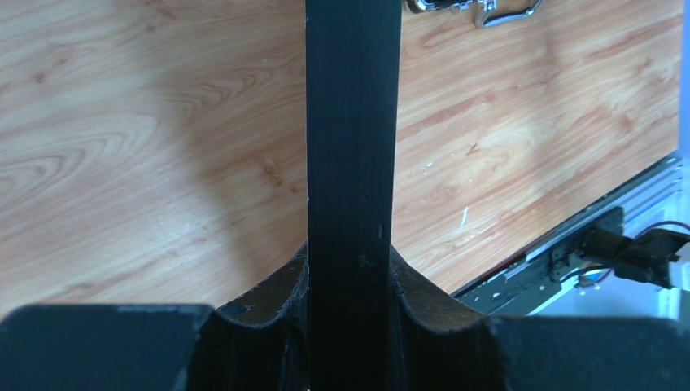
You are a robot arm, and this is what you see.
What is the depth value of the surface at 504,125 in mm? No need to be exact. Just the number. 510
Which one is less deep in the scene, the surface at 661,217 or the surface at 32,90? surface at 32,90
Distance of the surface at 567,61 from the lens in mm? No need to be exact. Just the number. 532
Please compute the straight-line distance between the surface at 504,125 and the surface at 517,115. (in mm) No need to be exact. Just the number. 28
